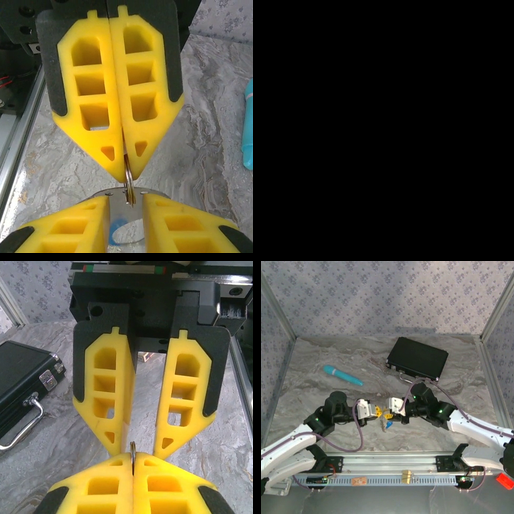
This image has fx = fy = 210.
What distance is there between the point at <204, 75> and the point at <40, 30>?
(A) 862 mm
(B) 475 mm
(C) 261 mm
B
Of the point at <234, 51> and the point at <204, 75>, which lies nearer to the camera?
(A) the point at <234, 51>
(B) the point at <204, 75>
B
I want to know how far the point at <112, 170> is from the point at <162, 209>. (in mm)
23 mm
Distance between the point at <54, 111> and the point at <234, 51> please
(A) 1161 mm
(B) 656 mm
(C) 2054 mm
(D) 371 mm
B
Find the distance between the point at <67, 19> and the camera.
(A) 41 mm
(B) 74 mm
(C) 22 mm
B
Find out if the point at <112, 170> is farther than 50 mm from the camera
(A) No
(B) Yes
B
